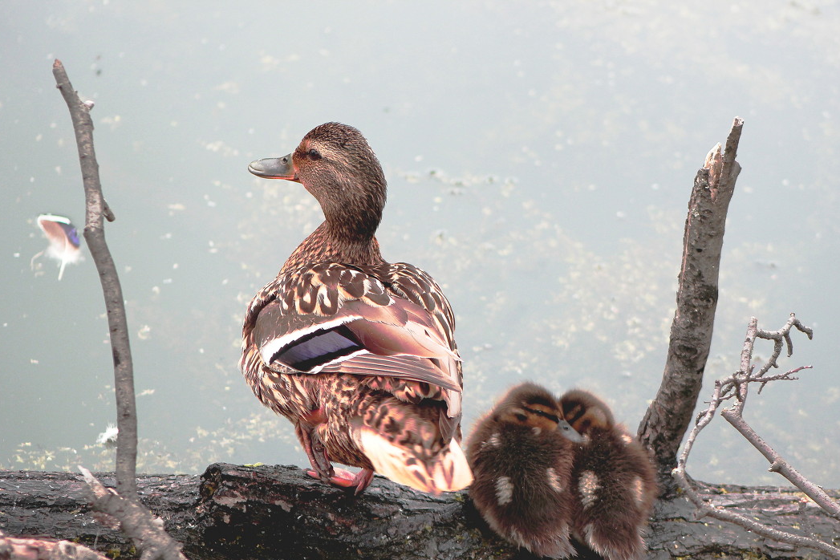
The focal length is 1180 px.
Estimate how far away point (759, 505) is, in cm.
155.4
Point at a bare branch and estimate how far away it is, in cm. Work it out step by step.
Position in the image: (106, 279)
Edge pixels: (59, 63), (136, 491)
Apparent size = sqrt((136 - 59)**2 + (491 - 63)**2) = 435 px
True size ~ 39.0 cm
Distance = focal length * true size / apparent size = 1180 * 39.0 / 435 = 105.8 cm
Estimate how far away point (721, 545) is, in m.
1.49
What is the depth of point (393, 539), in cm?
141.7
